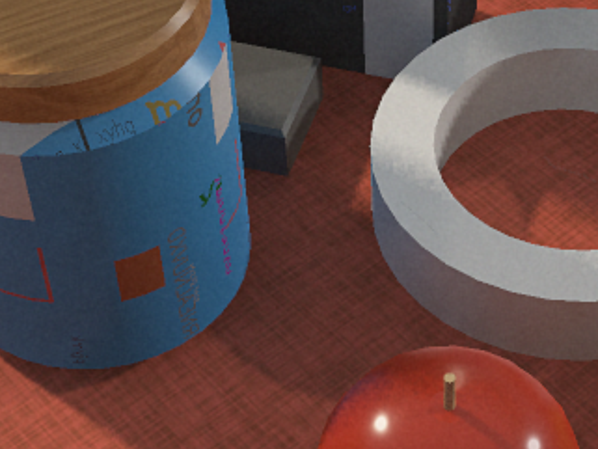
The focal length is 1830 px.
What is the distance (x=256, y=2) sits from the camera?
541 mm

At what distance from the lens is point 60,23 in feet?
1.356

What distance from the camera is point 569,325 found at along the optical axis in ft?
1.520

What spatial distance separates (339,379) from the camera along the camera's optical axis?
0.473 meters

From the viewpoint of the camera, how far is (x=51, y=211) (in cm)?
42.8

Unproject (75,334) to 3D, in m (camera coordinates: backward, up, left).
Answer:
(-0.461, -0.028, 0.056)

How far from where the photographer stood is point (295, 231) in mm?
508

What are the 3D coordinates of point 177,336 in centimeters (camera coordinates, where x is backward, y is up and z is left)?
(-47.3, -2.9, 3.1)

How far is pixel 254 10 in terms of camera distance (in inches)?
21.40

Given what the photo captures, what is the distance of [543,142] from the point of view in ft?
1.729
